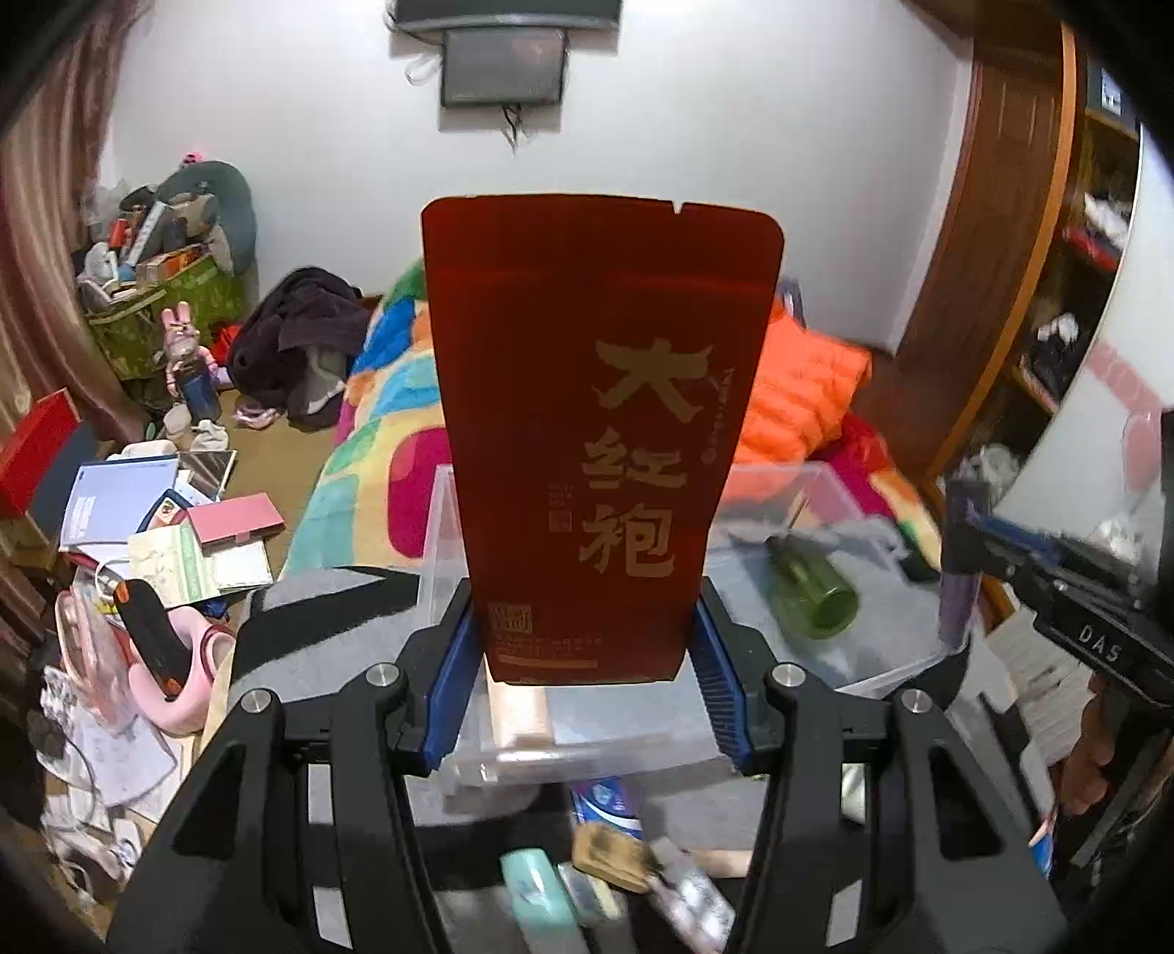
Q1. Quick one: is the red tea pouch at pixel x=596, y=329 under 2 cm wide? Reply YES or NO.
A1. NO

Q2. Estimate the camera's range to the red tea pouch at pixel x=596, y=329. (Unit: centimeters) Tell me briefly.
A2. Estimated at 6.7 cm.

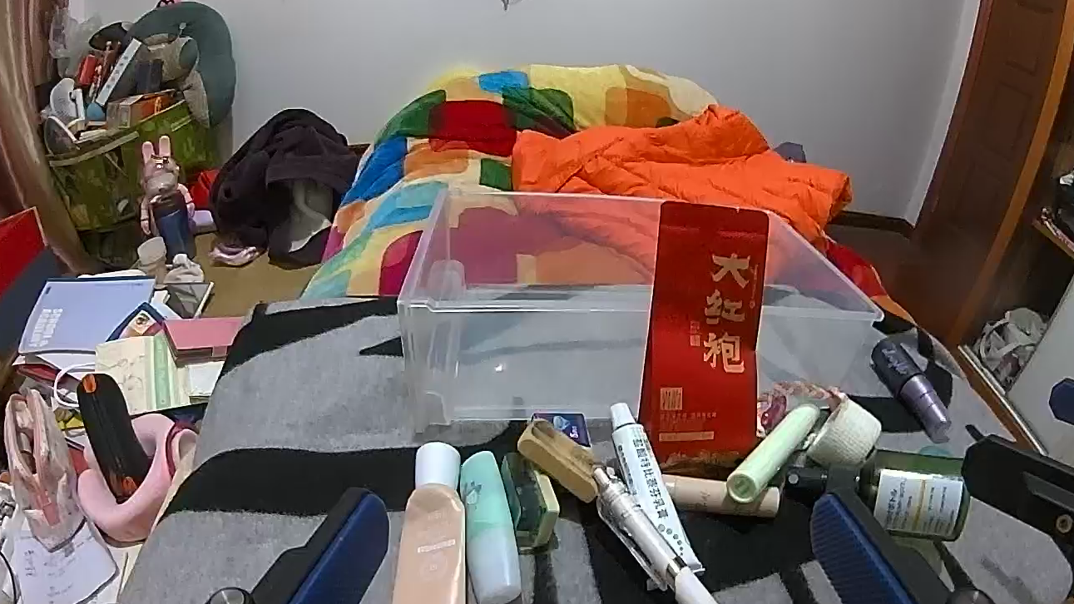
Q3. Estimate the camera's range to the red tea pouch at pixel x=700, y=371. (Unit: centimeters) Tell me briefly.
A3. Estimated at 23.1 cm.

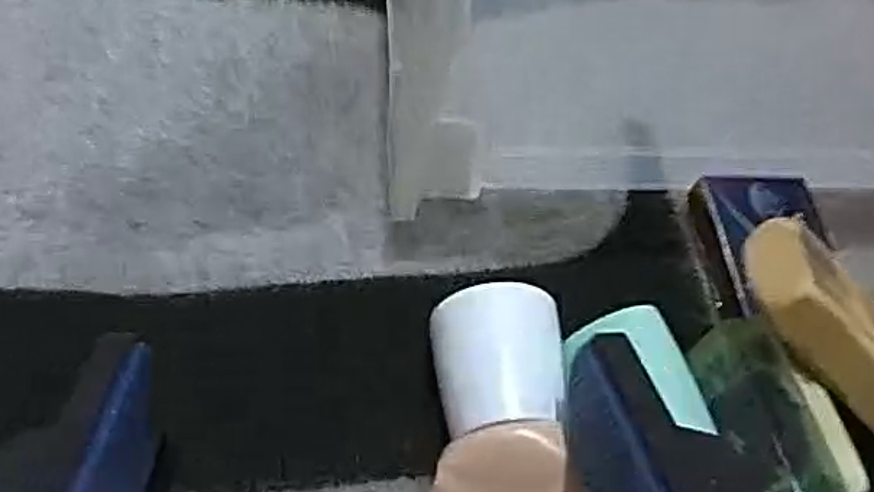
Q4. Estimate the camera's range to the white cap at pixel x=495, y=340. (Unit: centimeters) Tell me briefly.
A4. Estimated at 13.1 cm.

